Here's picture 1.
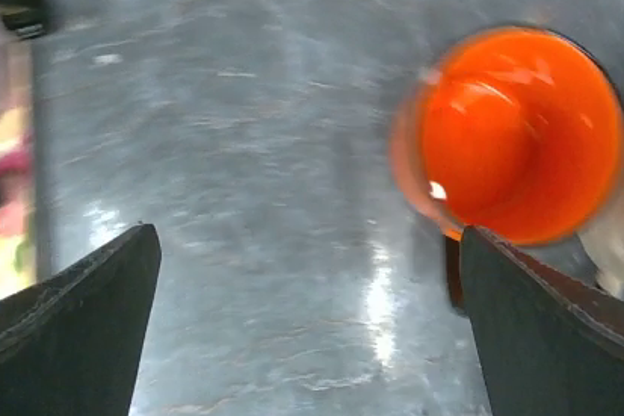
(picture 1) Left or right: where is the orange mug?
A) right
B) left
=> A) right
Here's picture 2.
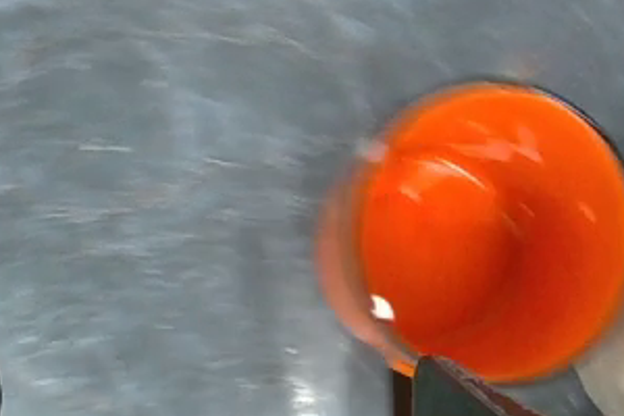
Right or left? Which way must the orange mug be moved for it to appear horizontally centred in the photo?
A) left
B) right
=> A) left
